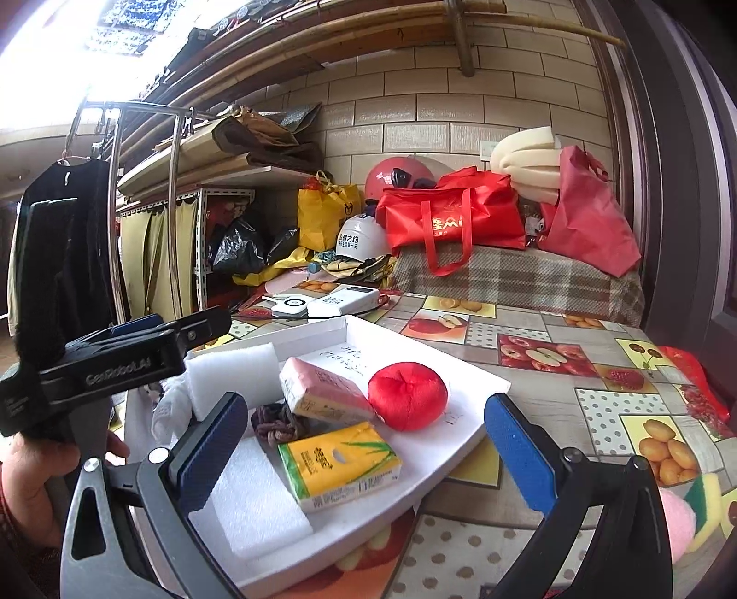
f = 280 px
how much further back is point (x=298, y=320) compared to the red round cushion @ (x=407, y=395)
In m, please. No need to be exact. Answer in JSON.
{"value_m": 0.27}

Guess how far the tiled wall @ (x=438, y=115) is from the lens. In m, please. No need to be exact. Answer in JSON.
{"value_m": 0.89}

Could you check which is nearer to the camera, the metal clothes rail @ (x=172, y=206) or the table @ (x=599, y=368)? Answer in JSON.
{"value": "table"}

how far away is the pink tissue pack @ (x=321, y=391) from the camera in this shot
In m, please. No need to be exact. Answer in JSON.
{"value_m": 0.20}

